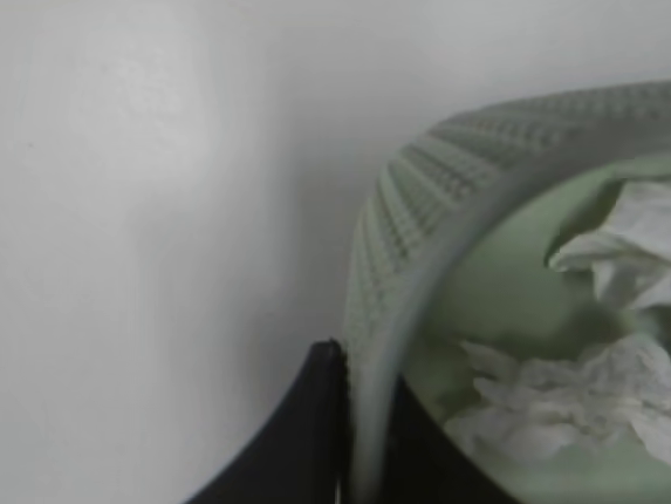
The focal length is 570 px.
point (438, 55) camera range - 21.9 centimeters
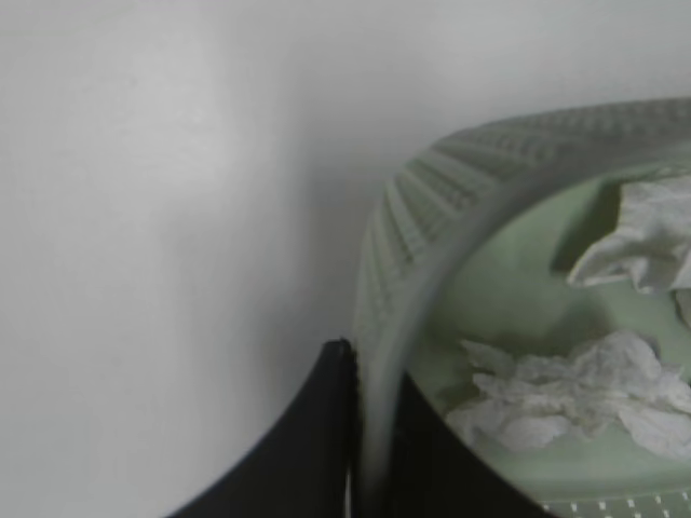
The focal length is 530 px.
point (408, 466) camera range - 7.4 centimeters
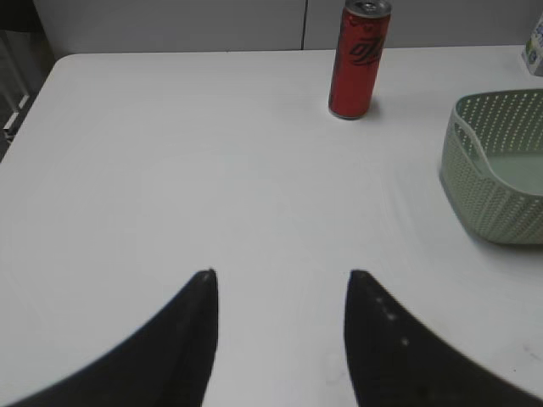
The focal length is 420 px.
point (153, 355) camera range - 7.6 centimeters
